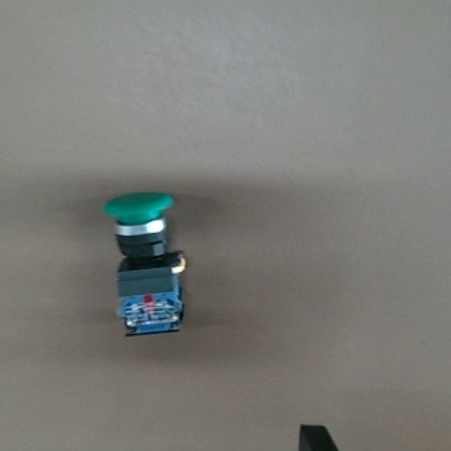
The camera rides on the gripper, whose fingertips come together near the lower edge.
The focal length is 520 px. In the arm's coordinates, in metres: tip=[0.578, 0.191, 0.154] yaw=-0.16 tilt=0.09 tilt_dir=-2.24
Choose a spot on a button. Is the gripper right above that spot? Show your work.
Button: pixel (146, 267)
Going straight down, the gripper lands at: (174, 308)
Offset right in the picture ≈ -0.015 m
Offset up in the picture ≈ 0.024 m
Picture right, in the arm's axes = (cos(yaw), sin(yaw)) = (cos(-0.16), sin(-0.16)) = (0.987, -0.159)
Picture up, in the arm's axes = (-sin(yaw), cos(yaw)) = (0.159, 0.987)
Move = offset right × picture right + offset up × picture up = -0.015 × (0.987, -0.159) + 0.024 × (0.159, 0.987) = (-0.011, 0.026) m
Target = tip + move = (0.578, 0.191) + (-0.011, 0.026) = (0.567, 0.217) m
Length of the move = √((-0.011)² + 0.026²) = 0.028 m
Lined up (within 0.02 m)? 0.028 ≥ 0.02, so no
